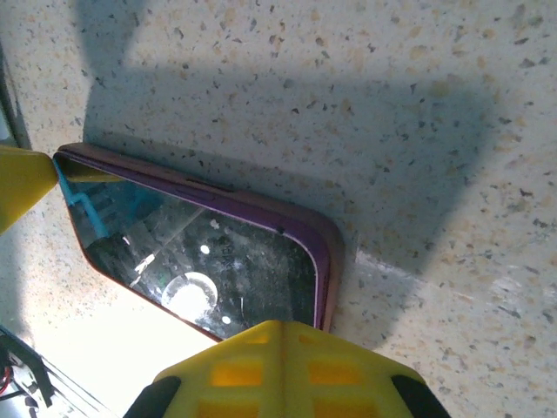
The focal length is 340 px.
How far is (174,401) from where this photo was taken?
5.7 cm

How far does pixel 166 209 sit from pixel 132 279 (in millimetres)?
60

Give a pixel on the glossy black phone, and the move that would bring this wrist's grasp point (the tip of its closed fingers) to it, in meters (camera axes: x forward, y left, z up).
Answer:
(200, 252), offset (0.044, 0.033, 0.018)

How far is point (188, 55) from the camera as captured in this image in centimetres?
11.9

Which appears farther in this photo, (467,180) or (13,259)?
(13,259)

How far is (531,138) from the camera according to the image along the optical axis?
7.7 cm

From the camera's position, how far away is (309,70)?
9.8 centimetres

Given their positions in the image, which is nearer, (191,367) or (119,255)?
(191,367)

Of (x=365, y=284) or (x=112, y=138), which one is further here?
(x=112, y=138)

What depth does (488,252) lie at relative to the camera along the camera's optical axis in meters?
0.090

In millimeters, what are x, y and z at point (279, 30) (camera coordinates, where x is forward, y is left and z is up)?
(98, 0, 53)

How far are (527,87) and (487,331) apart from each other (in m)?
0.066

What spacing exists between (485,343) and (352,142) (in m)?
0.071

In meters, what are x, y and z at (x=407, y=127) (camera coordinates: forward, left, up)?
(0.090, -0.034, 0.022)

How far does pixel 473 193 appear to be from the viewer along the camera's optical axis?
3.42 inches

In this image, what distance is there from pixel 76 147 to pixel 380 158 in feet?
0.461

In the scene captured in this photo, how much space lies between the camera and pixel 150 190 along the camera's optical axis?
0.138 meters

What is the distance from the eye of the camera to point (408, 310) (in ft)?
0.356
